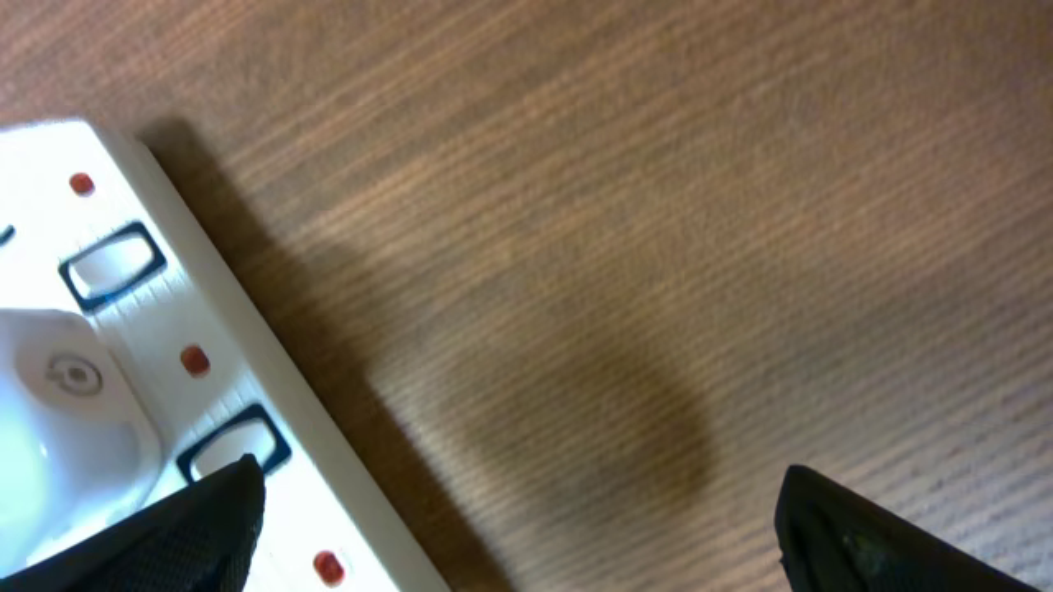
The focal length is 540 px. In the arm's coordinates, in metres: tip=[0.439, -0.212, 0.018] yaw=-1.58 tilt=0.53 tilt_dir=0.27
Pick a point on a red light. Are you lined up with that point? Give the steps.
Red light: pixel (83, 186)
Going straight down, the gripper lands at: (541, 455)
Gap right in the picture ≈ -0.110 m
Gap up in the picture ≈ 0.062 m
Picture right, in the arm's axes = (cos(yaw), sin(yaw)) = (cos(-1.58), sin(-1.58)) = (-0.009, -1.000)
Picture up, in the arm's axes = (-sin(yaw), cos(yaw)) = (1.000, -0.009)
Move = gap right · picture right + gap up · picture up = -0.110 · (-0.009, -1.000) + 0.062 · (1.000, -0.009) = (0.063, 0.109) m
New position = tip + move = (0.439, -0.212) + (0.063, 0.109) = (0.502, -0.103) m
Length of the move = √(0.063² + 0.109²) = 0.126 m
Lined up (within 0.02 m)? 0.126 ≥ 0.02, so no
